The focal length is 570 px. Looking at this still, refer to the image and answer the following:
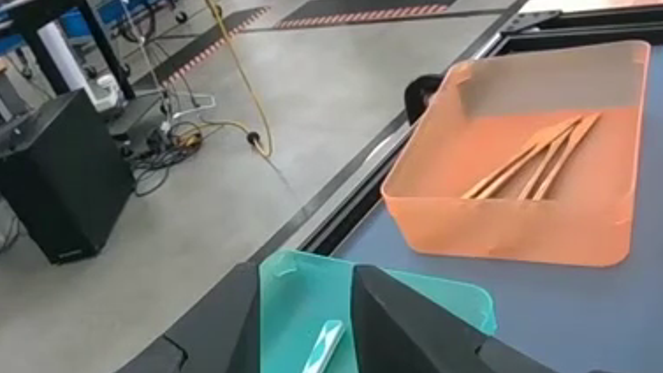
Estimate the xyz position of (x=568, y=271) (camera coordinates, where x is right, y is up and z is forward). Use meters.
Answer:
(0.176, -0.064, 0.455)

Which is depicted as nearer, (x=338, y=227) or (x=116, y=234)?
(x=338, y=227)

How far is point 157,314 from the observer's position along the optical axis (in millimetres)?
1903

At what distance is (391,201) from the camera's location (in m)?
0.49

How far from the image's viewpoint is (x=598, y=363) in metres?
0.39

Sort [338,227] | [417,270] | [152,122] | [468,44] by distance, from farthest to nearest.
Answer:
[152,122], [468,44], [338,227], [417,270]

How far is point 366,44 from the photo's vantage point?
342.4 centimetres

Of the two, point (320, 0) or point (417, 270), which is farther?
point (320, 0)

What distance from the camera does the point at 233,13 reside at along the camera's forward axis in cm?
495.8

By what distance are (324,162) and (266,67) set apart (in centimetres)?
140.7

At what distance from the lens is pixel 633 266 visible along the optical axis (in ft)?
1.45

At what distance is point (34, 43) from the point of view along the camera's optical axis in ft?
9.99

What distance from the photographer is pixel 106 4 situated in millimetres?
3773

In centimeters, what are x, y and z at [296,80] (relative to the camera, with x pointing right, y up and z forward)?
(-21.3, 61.4, 329.6)

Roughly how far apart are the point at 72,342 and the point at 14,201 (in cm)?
70.3

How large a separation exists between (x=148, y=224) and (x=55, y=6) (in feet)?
4.97

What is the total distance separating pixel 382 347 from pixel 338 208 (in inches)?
19.56

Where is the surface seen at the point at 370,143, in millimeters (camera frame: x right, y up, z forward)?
(153, 181, 2444)

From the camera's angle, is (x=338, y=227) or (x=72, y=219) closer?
(x=338, y=227)

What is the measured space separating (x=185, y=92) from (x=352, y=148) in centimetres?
164.2

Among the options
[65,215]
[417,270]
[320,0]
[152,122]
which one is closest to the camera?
[417,270]

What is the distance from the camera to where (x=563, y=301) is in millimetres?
433

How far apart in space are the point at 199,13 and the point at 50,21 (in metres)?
2.18
